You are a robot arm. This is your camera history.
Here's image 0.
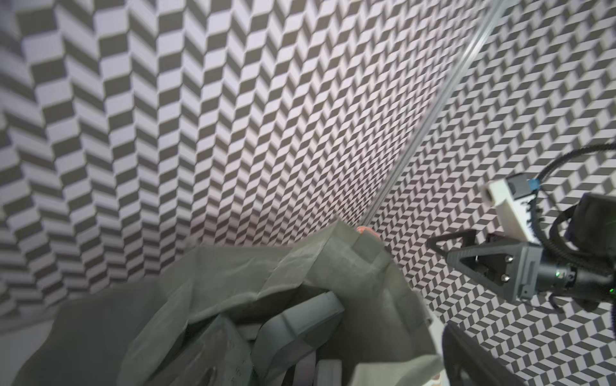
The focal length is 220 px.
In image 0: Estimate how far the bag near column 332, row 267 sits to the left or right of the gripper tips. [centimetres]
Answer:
right 2.4 centimetres
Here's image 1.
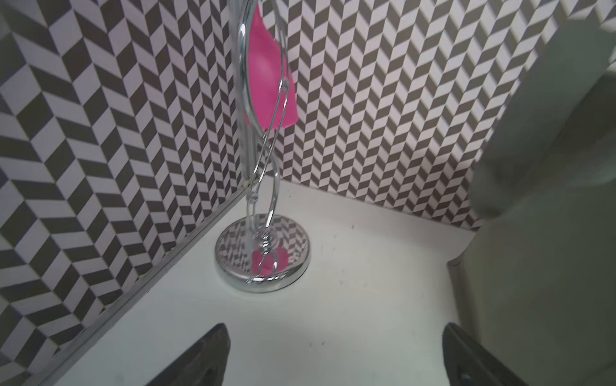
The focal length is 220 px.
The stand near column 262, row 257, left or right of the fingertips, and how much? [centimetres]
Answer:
left 8.8 centimetres
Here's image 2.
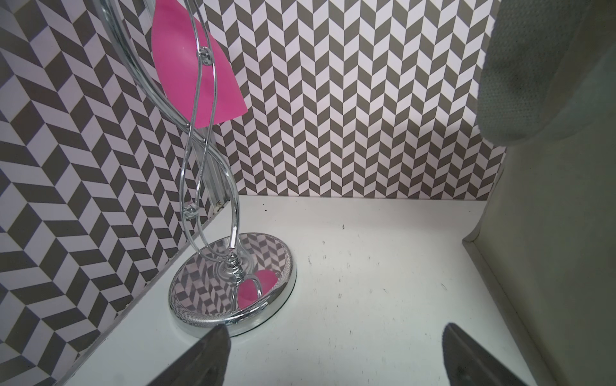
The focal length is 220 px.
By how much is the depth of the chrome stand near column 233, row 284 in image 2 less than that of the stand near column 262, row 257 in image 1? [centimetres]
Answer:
7.1 centimetres
